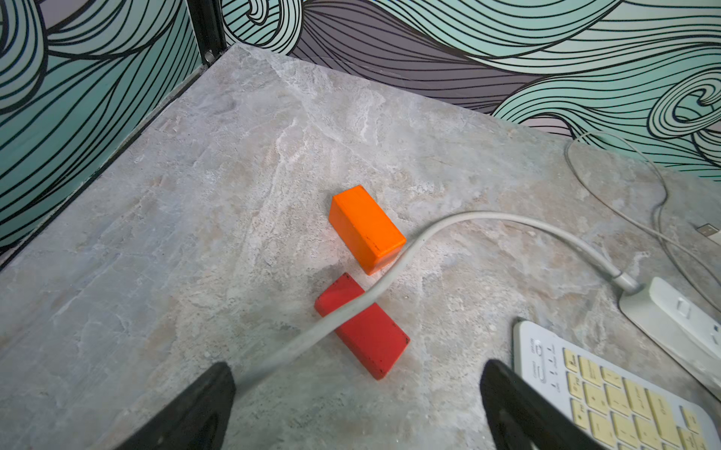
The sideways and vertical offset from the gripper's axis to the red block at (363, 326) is 0.5 cm to the right and 3.8 cm down.
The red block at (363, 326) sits 6.9 cm from the gripper's fingertips.
